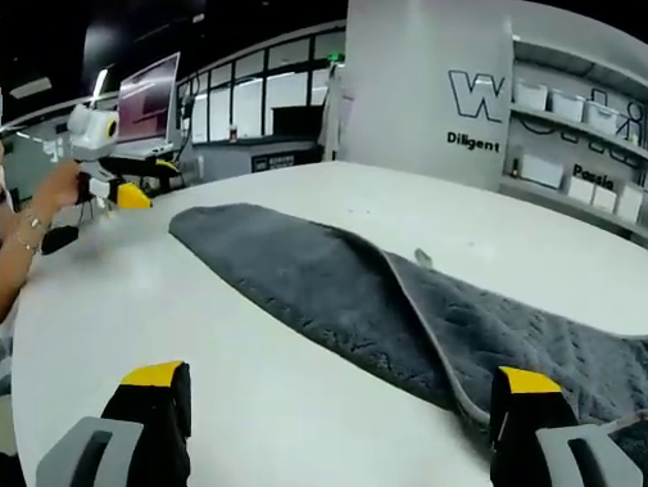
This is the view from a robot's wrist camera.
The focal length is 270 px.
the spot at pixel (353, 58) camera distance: 2.35m
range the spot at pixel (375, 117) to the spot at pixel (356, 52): 0.78m
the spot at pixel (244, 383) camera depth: 0.17m
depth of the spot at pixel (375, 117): 2.51m
